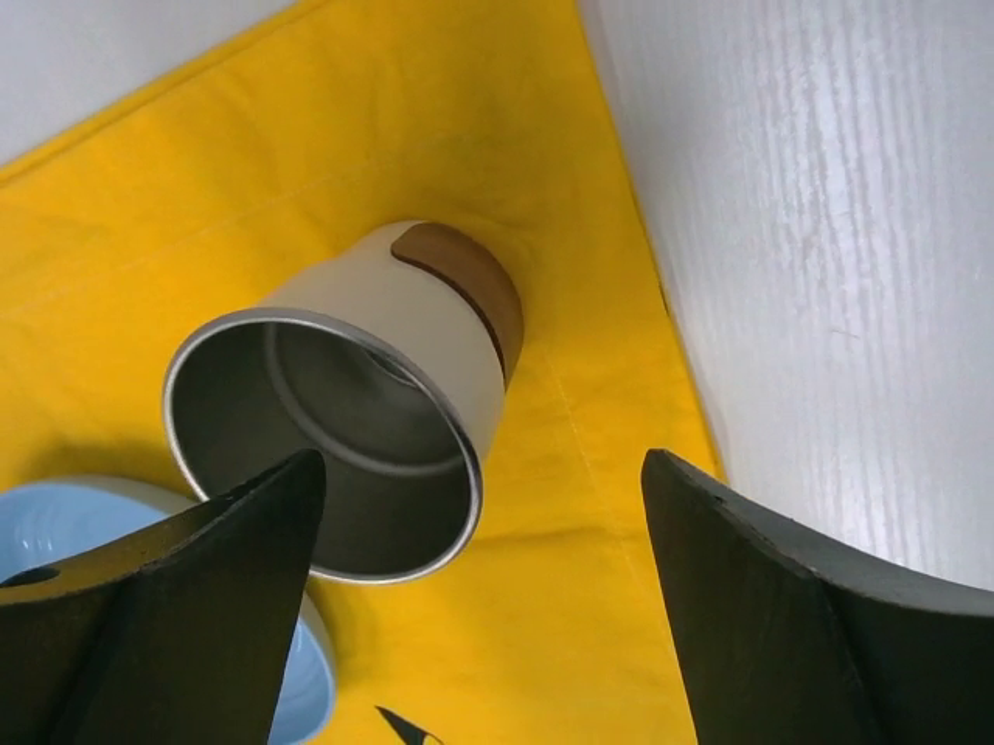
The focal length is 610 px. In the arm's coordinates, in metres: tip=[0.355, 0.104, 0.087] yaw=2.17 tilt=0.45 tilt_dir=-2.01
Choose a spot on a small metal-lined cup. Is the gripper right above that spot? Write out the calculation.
Small metal-lined cup: pixel (326, 353)
Where the gripper would land: (481, 460)
Offset right in the image: about -0.064 m
Offset up in the image: about 0.001 m
Image right, in the arm's axes = (cos(yaw), sin(yaw)) = (cos(2.17), sin(2.17)) = (-0.564, 0.826)
Image up, in the arm's axes = (-sin(yaw), cos(yaw)) = (-0.826, -0.564)
Move = offset right * image right + offset up * image up = -0.064 * (-0.564, 0.826) + 0.001 * (-0.826, -0.564) = (0.035, -0.053) m
Target = tip + move = (0.355, 0.104) + (0.035, -0.053) = (0.390, 0.051) m
Length of the move = sqrt(0.035^2 + (-0.053)^2) = 0.064 m
Lined up (within 0.02 m)? 0.064 >= 0.02, so no
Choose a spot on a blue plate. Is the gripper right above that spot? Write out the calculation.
Blue plate: pixel (53, 520)
Where the gripper would land: (481, 460)
Offset right in the image: about -0.237 m
Offset up in the image: about -0.120 m
Image right, in the arm's axes = (cos(yaw), sin(yaw)) = (cos(2.17), sin(2.17)) = (-0.564, 0.826)
Image up, in the arm's axes = (-sin(yaw), cos(yaw)) = (-0.826, -0.564)
Move = offset right * image right + offset up * image up = -0.237 * (-0.564, 0.826) + (-0.120) * (-0.826, -0.564) = (0.233, -0.128) m
Target = tip + move = (0.355, 0.104) + (0.233, -0.128) = (0.588, -0.024) m
Length of the move = sqrt(0.233^2 + (-0.128)^2) = 0.266 m
Lined up (within 0.02 m)? 0.266 >= 0.02, so no
